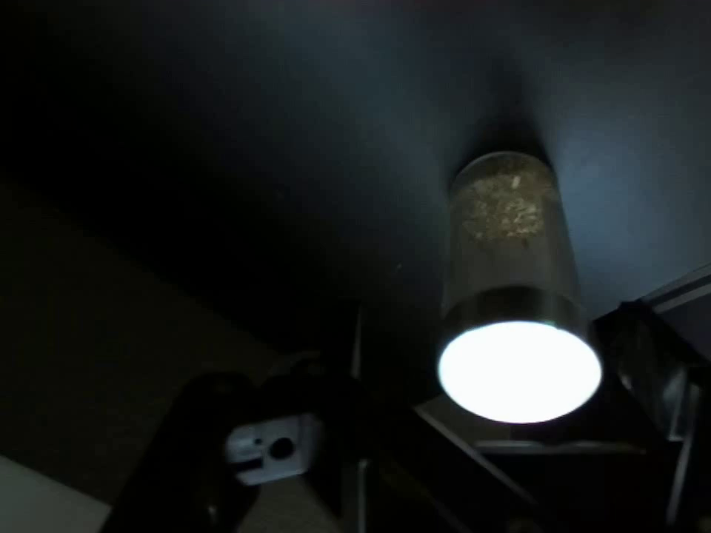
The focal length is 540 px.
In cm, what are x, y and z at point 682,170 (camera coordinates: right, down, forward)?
(12.4, -3.6, 20.1)

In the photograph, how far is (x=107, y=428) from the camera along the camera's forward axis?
0.213m

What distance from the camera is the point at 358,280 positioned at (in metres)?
0.261

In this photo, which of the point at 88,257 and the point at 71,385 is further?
the point at 88,257

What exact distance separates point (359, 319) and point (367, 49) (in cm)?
10.1

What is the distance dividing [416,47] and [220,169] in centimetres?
9.8

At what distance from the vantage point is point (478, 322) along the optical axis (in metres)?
0.154

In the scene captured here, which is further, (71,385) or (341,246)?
(341,246)

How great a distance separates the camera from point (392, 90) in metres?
0.200

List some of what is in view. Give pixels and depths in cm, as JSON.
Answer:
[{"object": "bottle", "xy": [509, 259], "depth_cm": 16.6}]

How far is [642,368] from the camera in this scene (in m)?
0.141

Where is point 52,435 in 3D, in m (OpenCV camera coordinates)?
(-0.106, 0.059, 0.196)

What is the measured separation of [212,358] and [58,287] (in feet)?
0.241

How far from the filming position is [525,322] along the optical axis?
149mm

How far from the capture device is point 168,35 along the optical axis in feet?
0.665

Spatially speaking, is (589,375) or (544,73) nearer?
(589,375)

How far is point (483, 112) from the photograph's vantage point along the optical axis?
200 mm
